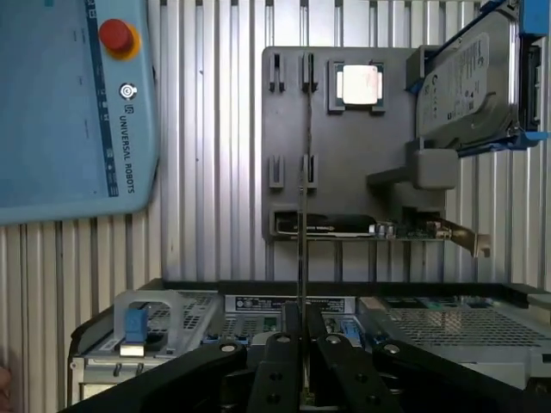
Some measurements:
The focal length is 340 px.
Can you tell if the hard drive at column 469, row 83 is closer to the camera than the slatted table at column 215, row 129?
yes
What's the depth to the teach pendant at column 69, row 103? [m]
Somewhere near 0.348 m.
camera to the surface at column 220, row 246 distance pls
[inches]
About 15.2 in from the camera.
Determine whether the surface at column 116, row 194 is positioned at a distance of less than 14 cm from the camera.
no
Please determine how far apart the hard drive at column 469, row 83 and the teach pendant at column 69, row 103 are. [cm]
roughly 38.1 cm
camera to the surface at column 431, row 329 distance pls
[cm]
I'd estimate 27.2 cm.
